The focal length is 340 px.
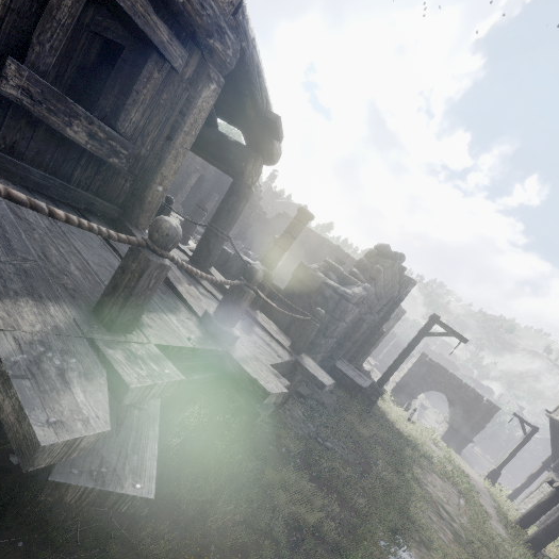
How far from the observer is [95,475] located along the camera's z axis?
153cm

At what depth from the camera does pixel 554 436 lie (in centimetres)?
2141

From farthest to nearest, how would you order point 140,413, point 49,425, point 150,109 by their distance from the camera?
point 150,109, point 140,413, point 49,425

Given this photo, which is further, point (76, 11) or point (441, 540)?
point (441, 540)

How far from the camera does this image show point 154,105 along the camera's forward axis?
3.86 meters

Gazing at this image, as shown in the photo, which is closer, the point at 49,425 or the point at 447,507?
the point at 49,425

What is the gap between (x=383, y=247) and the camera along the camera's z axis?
34.6 feet

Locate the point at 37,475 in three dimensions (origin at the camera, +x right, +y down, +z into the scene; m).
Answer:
(-2.25, 1.83, 2.96)

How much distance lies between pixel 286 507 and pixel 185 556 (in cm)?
197

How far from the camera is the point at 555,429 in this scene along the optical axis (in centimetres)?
2145

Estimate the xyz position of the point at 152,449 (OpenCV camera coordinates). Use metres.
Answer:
(-0.72, 0.97, 1.84)

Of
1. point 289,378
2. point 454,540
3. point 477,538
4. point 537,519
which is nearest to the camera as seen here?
point 289,378

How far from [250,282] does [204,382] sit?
3.47 ft

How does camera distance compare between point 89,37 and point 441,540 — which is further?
point 441,540

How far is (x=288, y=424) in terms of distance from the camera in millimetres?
7699

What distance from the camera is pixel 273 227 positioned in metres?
40.7

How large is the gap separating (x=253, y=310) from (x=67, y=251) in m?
3.65

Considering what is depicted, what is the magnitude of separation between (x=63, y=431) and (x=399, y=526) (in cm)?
757

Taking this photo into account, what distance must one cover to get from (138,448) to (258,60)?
4.83 metres

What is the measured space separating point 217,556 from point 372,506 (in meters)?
4.62

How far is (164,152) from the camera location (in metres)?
4.20

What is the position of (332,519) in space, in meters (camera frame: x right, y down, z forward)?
(0.87, 3.99, 5.54)

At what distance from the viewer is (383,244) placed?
1071 centimetres
